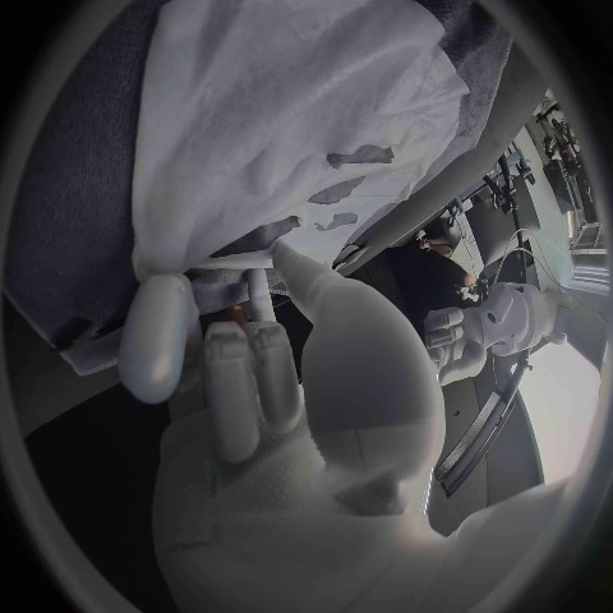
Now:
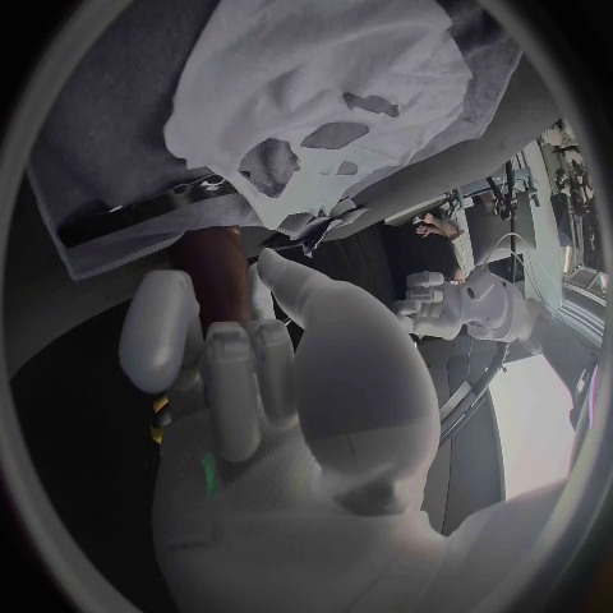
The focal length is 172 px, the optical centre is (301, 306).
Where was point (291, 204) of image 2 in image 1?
hidden
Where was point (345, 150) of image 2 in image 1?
[340, 202]
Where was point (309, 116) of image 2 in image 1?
[293, 190]
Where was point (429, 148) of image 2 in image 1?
[428, 175]
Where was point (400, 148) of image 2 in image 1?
[398, 185]
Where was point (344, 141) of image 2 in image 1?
[337, 197]
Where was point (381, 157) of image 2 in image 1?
[379, 199]
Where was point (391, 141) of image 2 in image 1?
[388, 181]
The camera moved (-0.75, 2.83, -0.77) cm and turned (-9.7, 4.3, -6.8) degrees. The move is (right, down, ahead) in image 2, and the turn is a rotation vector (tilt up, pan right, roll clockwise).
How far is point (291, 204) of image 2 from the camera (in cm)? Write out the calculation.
Match in image 1: hidden, so can't triangulate
Estimated depth ~ 17.1 cm
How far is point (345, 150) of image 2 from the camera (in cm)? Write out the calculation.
Match in image 1: (340, 202)
Lens distortion: too large to triangulate
Estimated depth ~ 12.4 cm
